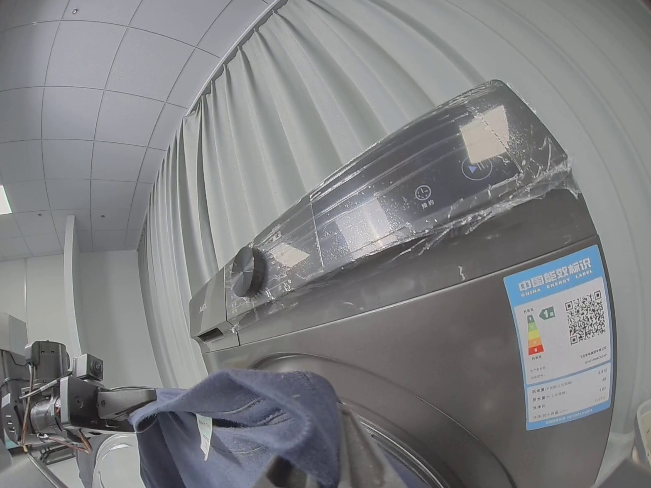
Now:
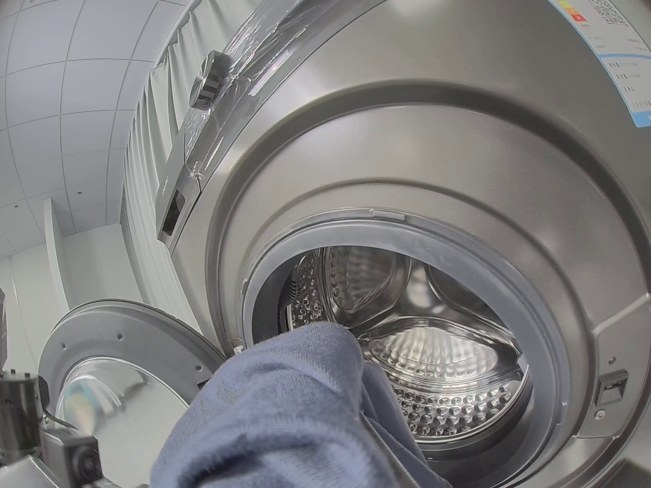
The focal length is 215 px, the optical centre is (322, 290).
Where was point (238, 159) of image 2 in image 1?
[273, 351]
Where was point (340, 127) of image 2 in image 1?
[343, 374]
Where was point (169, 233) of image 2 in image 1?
[203, 340]
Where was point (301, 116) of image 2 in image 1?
[318, 357]
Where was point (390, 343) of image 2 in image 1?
hidden
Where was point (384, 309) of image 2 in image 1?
hidden
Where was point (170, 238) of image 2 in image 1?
[203, 345]
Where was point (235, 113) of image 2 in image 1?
[271, 319]
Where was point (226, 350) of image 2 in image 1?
hidden
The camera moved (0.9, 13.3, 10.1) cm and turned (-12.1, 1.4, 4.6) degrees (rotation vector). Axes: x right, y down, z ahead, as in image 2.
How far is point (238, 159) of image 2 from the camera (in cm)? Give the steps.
In image 1: (273, 351)
Lens distortion: too large to triangulate
Estimated depth ≈ 15.5 cm
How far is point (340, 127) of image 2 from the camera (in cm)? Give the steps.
In image 1: (343, 374)
Lens distortion: too large to triangulate
Estimated depth ≈ 10.9 cm
